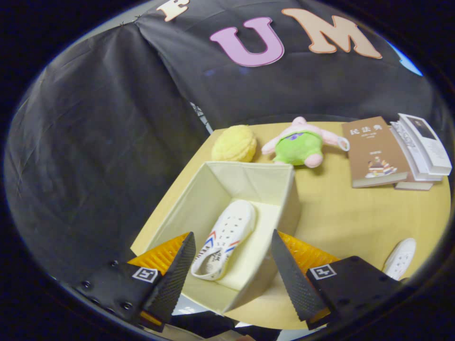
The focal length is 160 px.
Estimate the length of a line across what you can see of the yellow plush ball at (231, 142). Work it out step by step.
True span ~ 14.5 cm
Edge pixels: (214, 142), (256, 144)
Span in the image = sqrt((256 - 214)**2 + (144 - 142)**2) = 42 px
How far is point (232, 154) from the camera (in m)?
0.488
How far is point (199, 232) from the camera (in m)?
0.330
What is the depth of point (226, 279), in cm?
29.5
